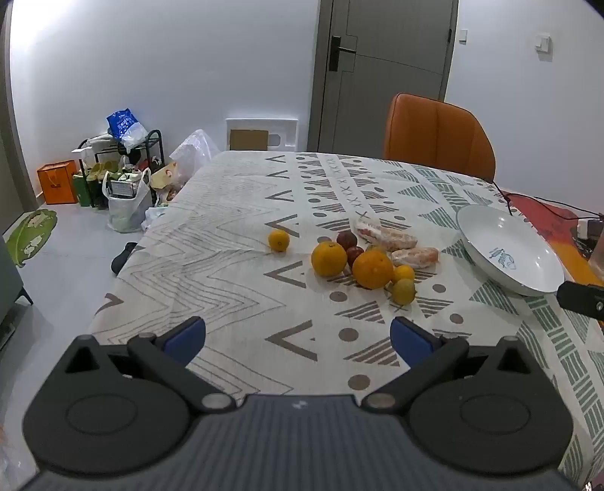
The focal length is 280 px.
Query: Could you check if the table at x=234, y=271 is closer to the camera than 70 centimeters? True or false?
Result: True
Query: Say the depth of the surface at x=376, y=303. Measure in centimetres. Round it.
Result: The depth is 28 centimeters.
Query: Tell me how far into the scene the surface at x=247, y=135 sits, measured from the camera. Measure in centimetres. Round it.
Result: 164 centimeters from the camera.
Query: Does the surface at x=113, y=243 appear deeper in the image than the surface at x=382, y=301? True or false?
Result: True
Query: Now find how far the table at x=234, y=271 is from the surface at x=267, y=118. Measure in centimetres. Round it.
Result: Looks like 157 centimeters.
Query: how far away is the surface at x=130, y=121 from the camera in this shot
Measure in centimetres. Round it.
Result: 147 centimeters from the camera.
Query: How far back is the surface at x=267, y=118 relative to the surface at x=242, y=346, as seen by the camera, in centimetres? Round it.
Result: About 138 centimeters.
Query: Distance between the surface at x=130, y=121 and the surface at x=376, y=303 please
Measure in centimetres. Round it.
Result: Best guess: 193 centimeters.
